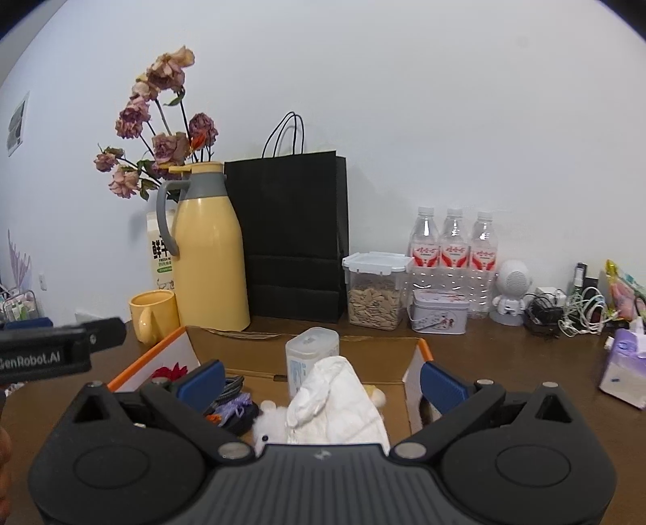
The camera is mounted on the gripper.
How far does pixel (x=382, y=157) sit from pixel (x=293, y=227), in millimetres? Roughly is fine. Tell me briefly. Close to 242 mm.
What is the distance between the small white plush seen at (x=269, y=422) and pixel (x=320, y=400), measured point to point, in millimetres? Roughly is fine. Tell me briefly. Close to 61 mm.
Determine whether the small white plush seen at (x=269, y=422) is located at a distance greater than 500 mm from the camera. no
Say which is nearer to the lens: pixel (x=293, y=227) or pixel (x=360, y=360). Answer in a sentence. I'd say pixel (x=360, y=360).
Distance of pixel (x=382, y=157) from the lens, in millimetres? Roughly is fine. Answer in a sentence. Its depth is about 581 mm.
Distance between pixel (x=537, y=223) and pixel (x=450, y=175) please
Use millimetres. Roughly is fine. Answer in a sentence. The distance is about 230 mm.
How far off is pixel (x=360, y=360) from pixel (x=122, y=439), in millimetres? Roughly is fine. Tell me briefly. Close to 341 mm.
